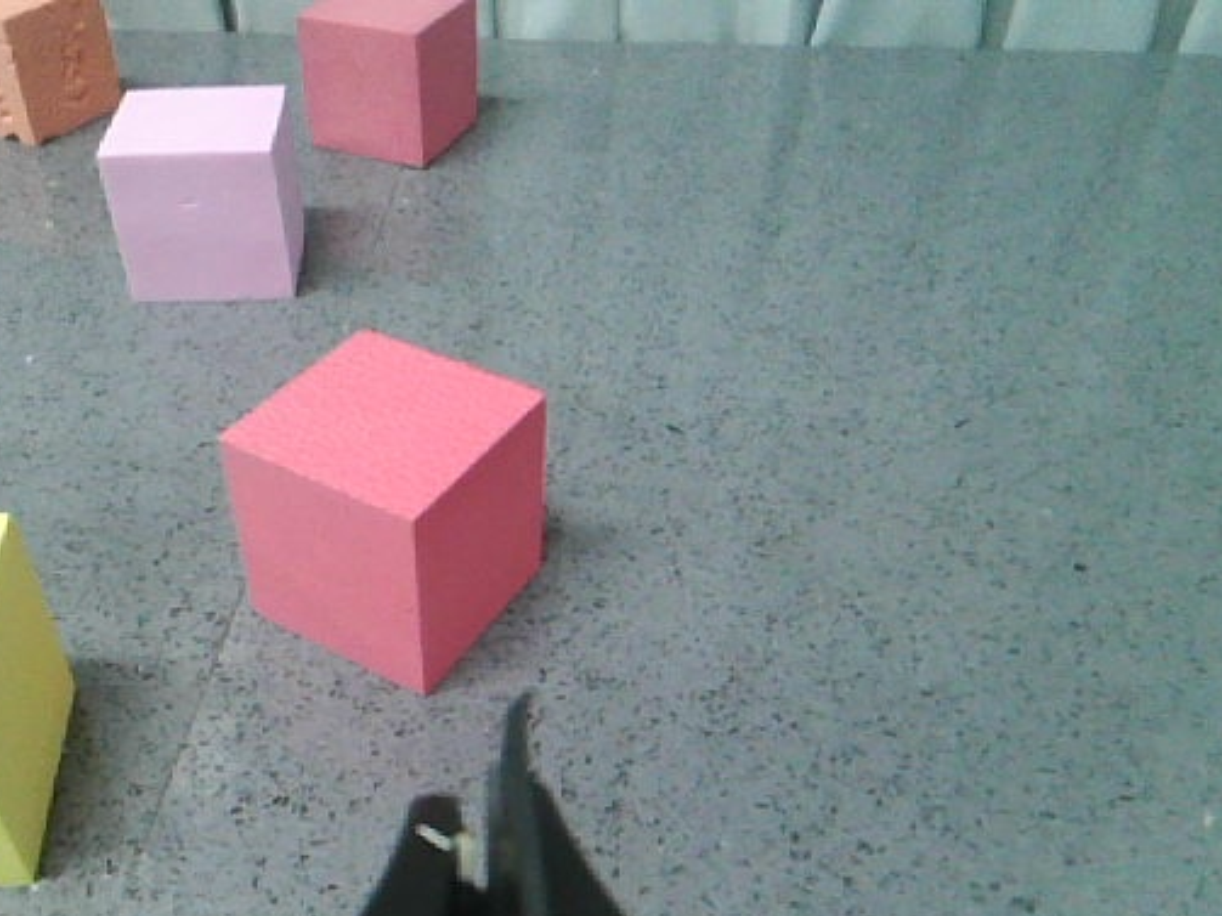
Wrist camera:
How wide does the textured purple cube at (202,183) measure in centimeters?
7.1 centimeters
Say the depth of the textured purple cube at (202,183). Use centimeters.
43.2 centimeters
